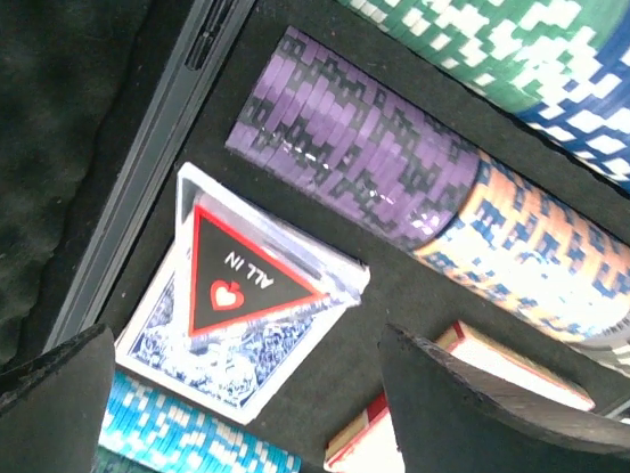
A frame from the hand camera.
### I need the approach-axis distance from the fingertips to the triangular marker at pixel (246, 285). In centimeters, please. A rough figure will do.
about 2 cm

